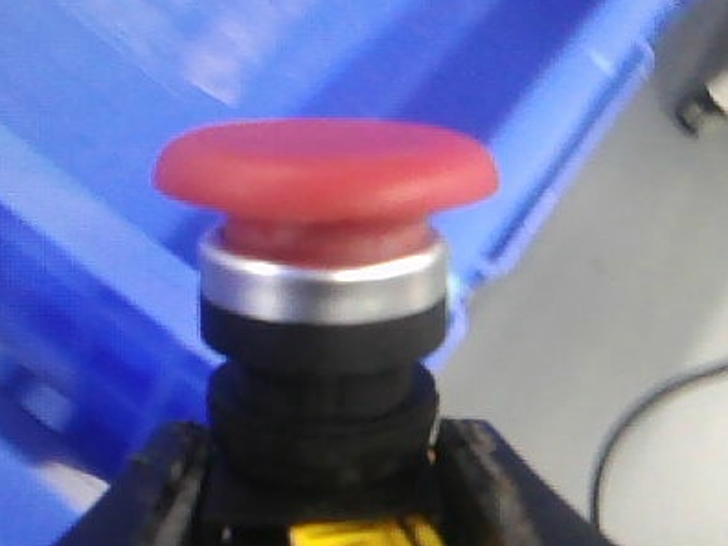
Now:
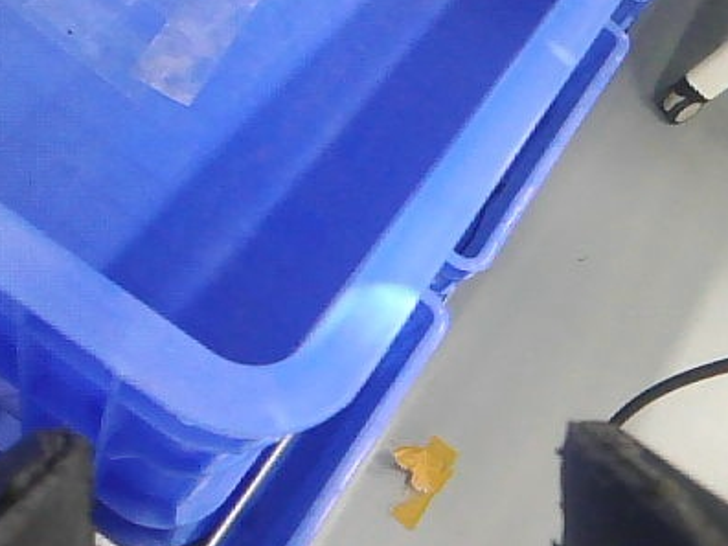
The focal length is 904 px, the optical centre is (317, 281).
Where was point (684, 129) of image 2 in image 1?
[703, 139]
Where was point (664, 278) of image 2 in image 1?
[680, 288]
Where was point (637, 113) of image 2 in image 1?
[657, 123]
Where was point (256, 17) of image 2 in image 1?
[298, 22]
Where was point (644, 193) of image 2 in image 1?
[662, 204]
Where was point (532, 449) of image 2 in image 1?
[544, 454]
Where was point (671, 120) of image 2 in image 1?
[691, 131]
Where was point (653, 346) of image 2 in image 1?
[668, 356]
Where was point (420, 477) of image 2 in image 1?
hidden
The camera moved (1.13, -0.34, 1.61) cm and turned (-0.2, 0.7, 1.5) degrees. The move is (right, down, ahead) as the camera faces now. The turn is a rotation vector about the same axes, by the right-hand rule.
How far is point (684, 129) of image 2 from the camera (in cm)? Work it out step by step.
Same point in image 1: (703, 139)
Lens distortion: small
Corrected for the turn = (703, 139) rotated by (0.2, -0.7, -1.5) degrees = (686, 127)
Shift in x = 686 − 684 = 2 px, too small to triangulate
Depth ≈ 178.8 cm
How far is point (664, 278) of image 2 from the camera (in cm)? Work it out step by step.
Same point in image 1: (680, 288)
Lens distortion: small
Corrected for the turn = (680, 288) rotated by (0.2, -0.7, -1.5) degrees = (667, 276)
Shift in x = 667 − 664 = 3 px, too small to triangulate
Depth ≈ 159.3 cm
